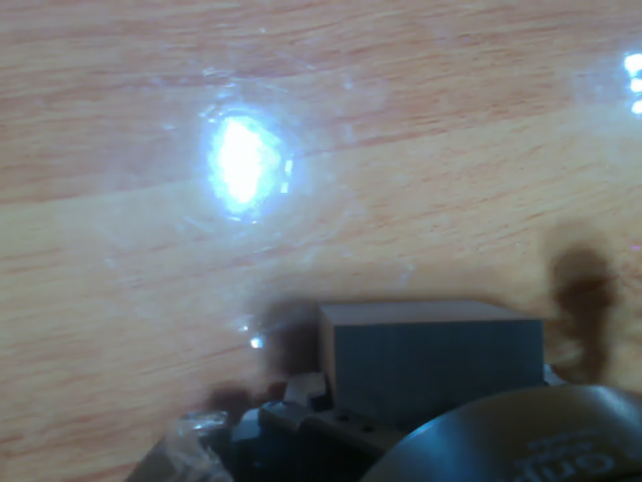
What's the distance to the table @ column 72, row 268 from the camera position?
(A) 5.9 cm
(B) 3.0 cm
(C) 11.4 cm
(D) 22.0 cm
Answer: (D) 22.0 cm
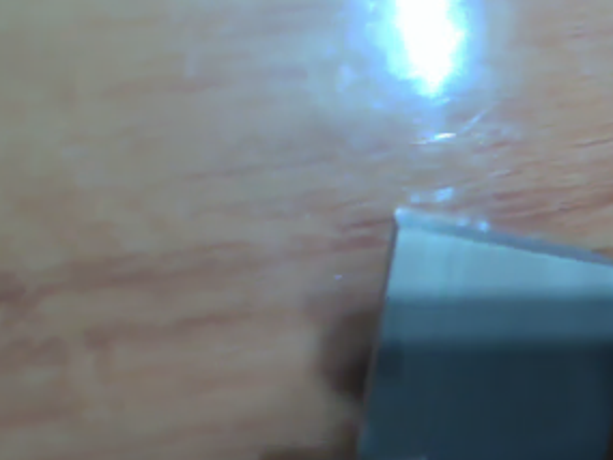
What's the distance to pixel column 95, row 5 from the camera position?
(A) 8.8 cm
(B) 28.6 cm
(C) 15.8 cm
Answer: (B) 28.6 cm
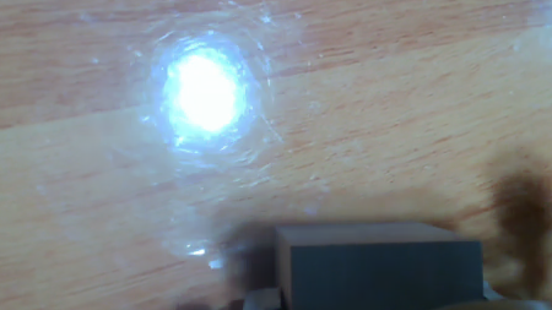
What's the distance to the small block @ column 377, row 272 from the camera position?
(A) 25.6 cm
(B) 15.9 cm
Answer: (B) 15.9 cm
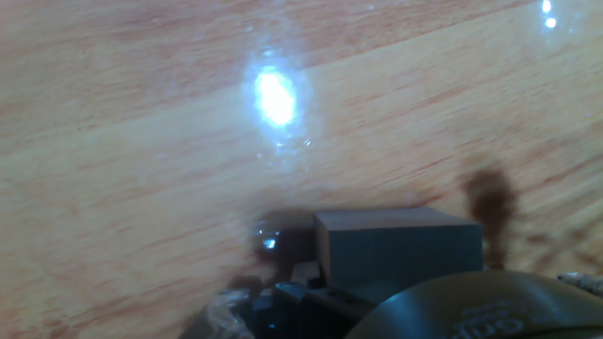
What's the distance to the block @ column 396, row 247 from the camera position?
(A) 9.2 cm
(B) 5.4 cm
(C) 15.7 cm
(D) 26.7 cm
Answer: (C) 15.7 cm
